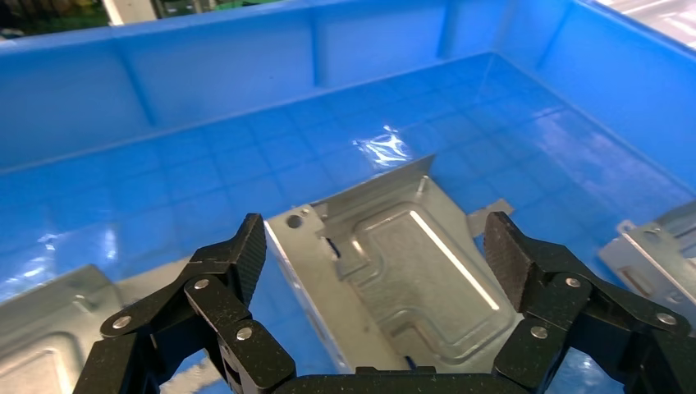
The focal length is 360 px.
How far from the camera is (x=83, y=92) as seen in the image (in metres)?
0.23

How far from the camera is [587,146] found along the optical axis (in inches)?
11.03

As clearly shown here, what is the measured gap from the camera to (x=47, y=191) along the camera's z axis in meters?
0.24

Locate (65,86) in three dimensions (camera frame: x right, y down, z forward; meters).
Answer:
(-0.177, -0.072, 0.221)

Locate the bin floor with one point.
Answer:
(205,164)

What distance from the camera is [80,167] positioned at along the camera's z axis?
0.821 feet

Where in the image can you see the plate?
[394, 263]

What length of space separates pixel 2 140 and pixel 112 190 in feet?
0.24

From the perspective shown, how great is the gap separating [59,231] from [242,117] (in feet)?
0.47

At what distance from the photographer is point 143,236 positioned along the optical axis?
0.21 m

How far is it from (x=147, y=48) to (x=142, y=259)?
13.4cm

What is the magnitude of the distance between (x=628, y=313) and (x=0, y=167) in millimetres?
348

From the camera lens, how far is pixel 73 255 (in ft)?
0.68

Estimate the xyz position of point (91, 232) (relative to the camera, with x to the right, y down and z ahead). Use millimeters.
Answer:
(-157, 19, 216)

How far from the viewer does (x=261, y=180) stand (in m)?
0.25

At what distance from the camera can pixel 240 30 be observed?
0.792 ft
